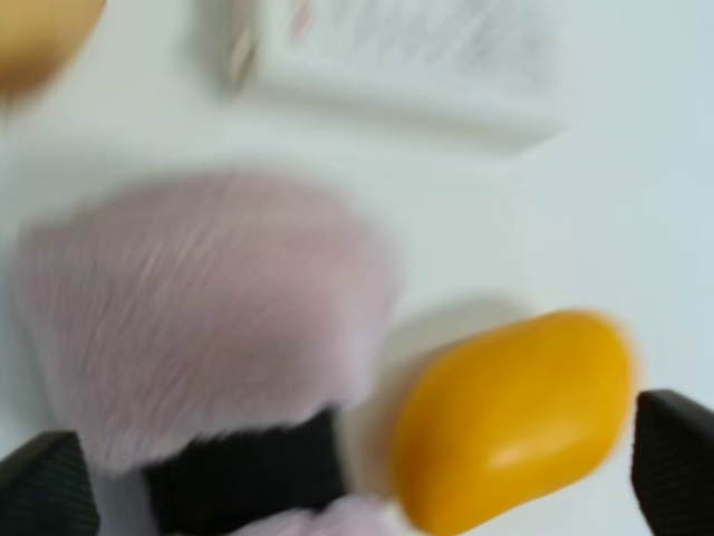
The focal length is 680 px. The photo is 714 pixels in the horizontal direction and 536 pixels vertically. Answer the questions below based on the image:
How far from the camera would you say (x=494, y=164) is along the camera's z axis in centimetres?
23.4

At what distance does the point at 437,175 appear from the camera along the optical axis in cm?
22.0

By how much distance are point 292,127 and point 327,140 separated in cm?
1.1

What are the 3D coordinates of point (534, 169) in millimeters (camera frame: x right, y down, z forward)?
(65, -34, 245)

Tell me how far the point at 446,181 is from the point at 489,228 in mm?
23

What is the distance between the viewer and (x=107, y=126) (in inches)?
6.59

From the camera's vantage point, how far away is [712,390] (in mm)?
285

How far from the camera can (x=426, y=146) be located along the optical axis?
21.9 centimetres

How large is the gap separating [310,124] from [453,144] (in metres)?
0.05

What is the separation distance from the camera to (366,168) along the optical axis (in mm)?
205

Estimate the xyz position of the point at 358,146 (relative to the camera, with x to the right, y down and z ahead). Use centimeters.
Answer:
(0.1, -3.5, 20.5)

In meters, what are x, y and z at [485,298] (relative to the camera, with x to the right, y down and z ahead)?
(0.043, 0.011, 0.224)

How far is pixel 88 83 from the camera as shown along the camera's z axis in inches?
6.55

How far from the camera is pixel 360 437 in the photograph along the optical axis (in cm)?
19.1

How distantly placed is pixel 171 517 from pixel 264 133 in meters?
0.10

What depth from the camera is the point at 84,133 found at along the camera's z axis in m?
0.16
